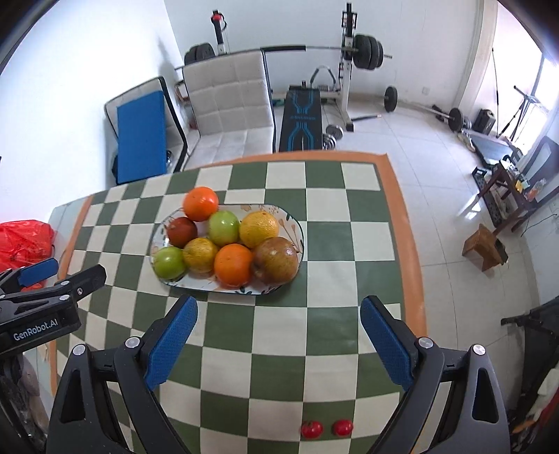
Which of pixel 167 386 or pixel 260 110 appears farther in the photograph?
pixel 260 110

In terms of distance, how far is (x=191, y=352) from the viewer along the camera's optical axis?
0.30 meters

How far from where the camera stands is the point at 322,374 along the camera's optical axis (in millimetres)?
269

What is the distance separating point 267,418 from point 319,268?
26.0 cm

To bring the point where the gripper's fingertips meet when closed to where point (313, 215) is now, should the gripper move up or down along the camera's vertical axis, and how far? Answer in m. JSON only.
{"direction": "up", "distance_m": 0.075}

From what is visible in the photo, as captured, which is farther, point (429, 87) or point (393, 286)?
point (429, 87)

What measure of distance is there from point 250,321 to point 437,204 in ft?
5.00

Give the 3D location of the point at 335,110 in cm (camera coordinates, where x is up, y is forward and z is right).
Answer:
(123.1, 178.0, 55.8)

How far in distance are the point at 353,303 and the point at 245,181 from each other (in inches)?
12.47

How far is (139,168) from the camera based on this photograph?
0.86 m

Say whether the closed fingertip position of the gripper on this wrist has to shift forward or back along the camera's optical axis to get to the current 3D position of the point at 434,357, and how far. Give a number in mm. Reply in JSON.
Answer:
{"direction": "back", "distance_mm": 73}

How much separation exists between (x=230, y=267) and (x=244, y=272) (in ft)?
0.07

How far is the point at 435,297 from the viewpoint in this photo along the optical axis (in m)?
0.94

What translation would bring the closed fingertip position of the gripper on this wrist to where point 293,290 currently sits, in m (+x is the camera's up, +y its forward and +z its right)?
(-0.048, 0.203, 0.024)

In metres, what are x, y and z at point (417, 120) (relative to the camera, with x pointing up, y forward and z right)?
(1.242, 1.678, 1.485)

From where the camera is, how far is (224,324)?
31.6cm

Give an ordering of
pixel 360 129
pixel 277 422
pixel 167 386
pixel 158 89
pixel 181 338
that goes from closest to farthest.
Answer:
pixel 181 338 → pixel 277 422 → pixel 167 386 → pixel 158 89 → pixel 360 129

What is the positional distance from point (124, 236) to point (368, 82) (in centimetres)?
239.8

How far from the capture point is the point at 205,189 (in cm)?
34.6

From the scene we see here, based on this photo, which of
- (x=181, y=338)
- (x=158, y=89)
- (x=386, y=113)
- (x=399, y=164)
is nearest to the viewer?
(x=181, y=338)

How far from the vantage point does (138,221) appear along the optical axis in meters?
0.43

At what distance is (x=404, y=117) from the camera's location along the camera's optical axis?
5.592 feet

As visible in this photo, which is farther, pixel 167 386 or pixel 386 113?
pixel 386 113

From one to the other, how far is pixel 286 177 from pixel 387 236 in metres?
0.23

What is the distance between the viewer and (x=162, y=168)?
0.88 meters

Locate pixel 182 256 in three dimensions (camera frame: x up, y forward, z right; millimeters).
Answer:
(-31, 330, -156)

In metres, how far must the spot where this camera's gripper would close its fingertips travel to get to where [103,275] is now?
0.14
